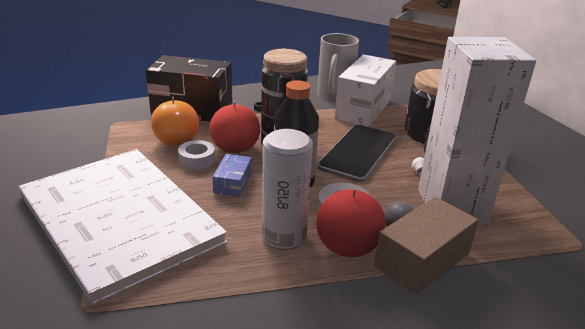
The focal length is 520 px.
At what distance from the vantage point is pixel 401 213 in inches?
24.26

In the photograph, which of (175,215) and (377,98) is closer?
(175,215)

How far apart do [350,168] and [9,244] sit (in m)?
0.442

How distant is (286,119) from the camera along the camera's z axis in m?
0.659

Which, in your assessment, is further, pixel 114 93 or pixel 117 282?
pixel 114 93

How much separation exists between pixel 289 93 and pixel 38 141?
1.358 ft

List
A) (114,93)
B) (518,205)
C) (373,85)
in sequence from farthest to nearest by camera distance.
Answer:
(114,93)
(373,85)
(518,205)

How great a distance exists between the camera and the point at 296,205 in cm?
57.3

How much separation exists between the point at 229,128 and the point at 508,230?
1.294ft

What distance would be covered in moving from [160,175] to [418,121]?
15.75 inches

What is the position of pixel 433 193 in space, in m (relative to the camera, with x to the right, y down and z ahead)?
(0.179, 0.037, 0.664)

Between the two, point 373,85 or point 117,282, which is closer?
point 117,282

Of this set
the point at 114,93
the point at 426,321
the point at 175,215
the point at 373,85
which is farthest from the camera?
the point at 114,93

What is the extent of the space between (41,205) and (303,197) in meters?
0.322

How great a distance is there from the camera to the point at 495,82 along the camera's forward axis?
0.563m

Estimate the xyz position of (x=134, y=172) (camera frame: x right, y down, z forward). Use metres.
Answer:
(-0.212, 0.011, 0.705)

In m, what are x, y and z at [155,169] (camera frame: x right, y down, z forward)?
(-0.186, 0.007, 0.714)

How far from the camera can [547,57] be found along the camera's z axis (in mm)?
951

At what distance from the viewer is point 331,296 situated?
54.9 centimetres

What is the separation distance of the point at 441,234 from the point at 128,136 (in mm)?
505

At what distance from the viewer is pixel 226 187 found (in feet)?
2.262

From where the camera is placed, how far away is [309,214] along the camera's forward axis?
66.7 centimetres

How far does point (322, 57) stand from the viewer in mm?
937
